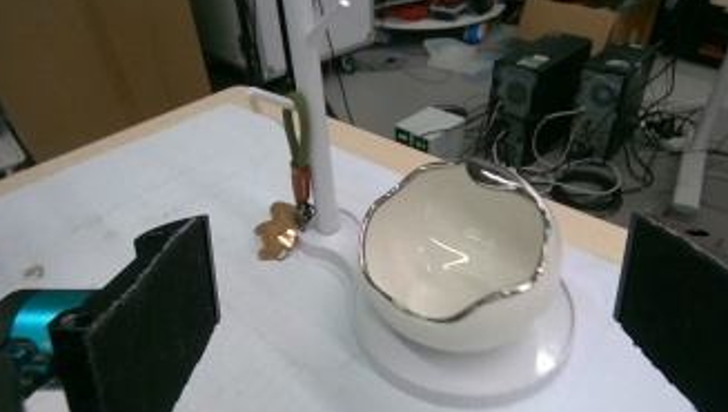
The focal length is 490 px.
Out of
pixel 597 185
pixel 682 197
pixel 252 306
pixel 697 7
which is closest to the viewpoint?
pixel 252 306

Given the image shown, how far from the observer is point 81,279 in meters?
0.435

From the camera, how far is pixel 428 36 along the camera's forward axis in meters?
2.990

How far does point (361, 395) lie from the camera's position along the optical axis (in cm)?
32.2

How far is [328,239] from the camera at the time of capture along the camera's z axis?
44.1 cm

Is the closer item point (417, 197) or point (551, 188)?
point (417, 197)

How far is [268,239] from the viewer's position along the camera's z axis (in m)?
0.444

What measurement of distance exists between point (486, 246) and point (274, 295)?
0.584 ft

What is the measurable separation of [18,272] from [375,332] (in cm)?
34.6

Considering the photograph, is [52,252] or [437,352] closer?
[437,352]

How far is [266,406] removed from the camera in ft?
1.048

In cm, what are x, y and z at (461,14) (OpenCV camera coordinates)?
(58.4, -113.8, 290.5)

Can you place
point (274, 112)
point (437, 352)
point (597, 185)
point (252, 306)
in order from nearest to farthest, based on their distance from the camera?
point (437, 352) → point (252, 306) → point (274, 112) → point (597, 185)

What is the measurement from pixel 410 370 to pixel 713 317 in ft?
0.877

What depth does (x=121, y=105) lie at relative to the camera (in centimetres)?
189.4

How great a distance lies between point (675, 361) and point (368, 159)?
52.7 centimetres

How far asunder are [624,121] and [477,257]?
1.600 meters

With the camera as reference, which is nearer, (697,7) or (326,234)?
(326,234)

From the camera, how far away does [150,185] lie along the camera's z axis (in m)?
0.558

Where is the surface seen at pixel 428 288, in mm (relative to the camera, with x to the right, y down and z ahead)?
(47, 60, 348)

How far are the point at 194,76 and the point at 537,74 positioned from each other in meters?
1.340

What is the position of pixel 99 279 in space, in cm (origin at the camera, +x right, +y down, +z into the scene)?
(-23.9, 6.6, 43.3)

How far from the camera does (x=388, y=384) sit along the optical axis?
32.7cm
